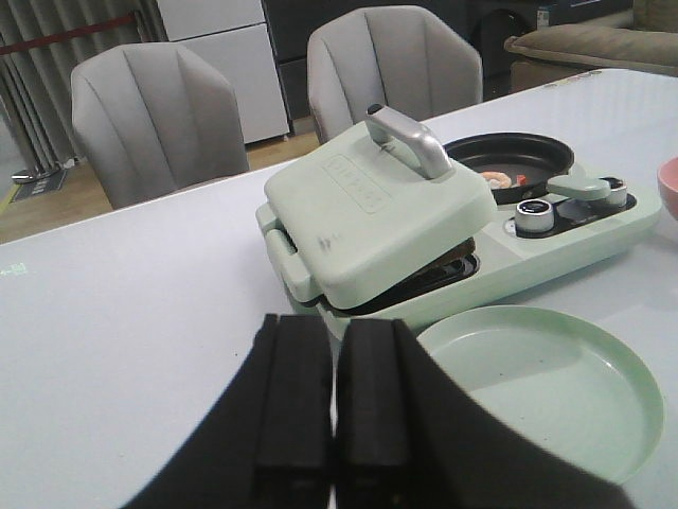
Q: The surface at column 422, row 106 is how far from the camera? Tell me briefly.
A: 144.5 cm, roughly.
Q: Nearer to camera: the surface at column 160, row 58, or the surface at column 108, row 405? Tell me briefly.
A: The surface at column 108, row 405, it seems.
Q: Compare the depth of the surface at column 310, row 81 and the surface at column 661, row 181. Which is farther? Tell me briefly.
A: I'd go with the surface at column 310, row 81.
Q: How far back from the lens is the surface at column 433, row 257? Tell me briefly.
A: Maybe 42.2 cm.
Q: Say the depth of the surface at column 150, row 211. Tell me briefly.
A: Approximately 84.5 cm.
